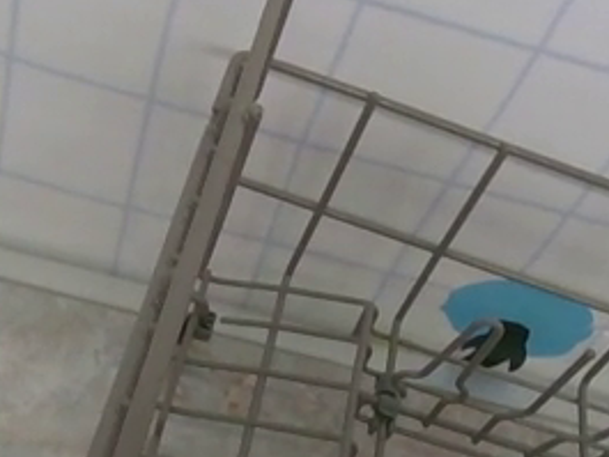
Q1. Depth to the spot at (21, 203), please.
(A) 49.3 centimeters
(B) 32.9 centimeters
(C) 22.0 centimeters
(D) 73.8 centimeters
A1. (A) 49.3 centimeters

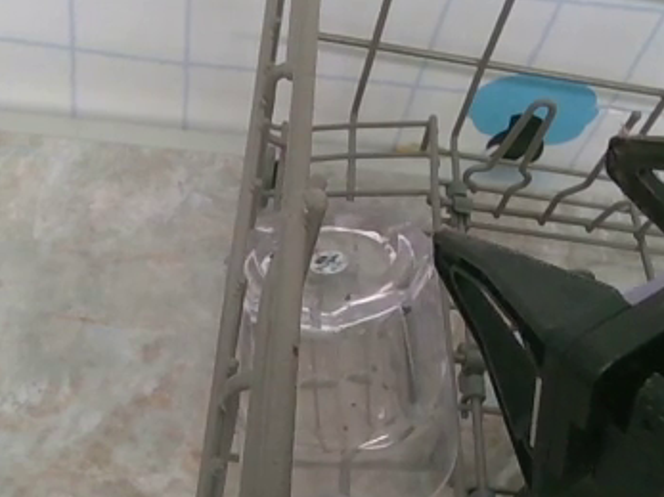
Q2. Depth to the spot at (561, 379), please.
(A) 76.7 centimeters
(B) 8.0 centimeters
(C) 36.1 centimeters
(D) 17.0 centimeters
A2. (D) 17.0 centimeters

